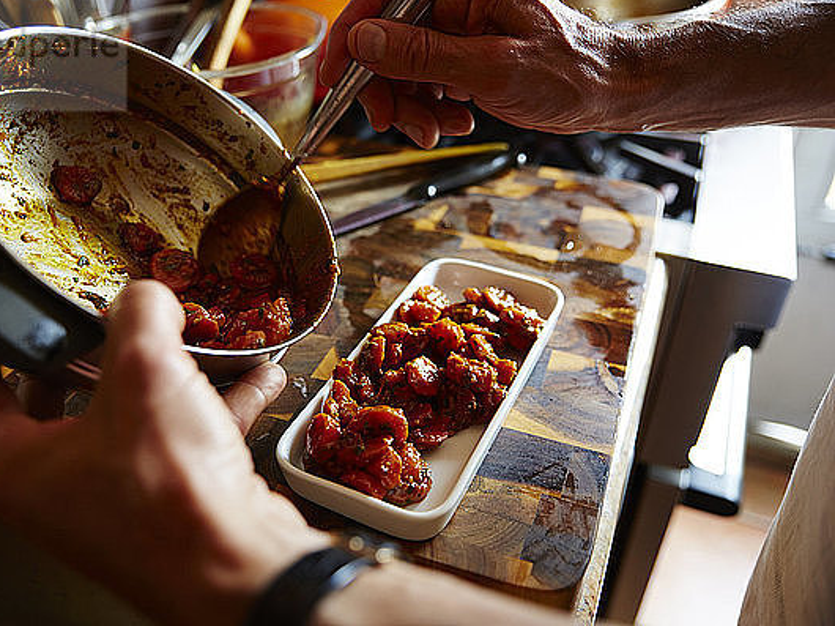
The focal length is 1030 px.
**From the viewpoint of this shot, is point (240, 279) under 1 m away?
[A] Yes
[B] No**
[A] Yes

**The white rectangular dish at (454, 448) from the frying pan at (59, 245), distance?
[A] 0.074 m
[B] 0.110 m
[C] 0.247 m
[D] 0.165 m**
[C] 0.247 m

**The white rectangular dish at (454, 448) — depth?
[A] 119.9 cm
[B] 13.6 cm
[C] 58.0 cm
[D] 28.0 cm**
[C] 58.0 cm

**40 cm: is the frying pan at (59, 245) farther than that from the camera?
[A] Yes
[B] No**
[A] Yes

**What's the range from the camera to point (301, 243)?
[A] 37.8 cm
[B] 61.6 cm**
[B] 61.6 cm

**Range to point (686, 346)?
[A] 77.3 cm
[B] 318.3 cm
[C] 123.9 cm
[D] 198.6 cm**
[A] 77.3 cm

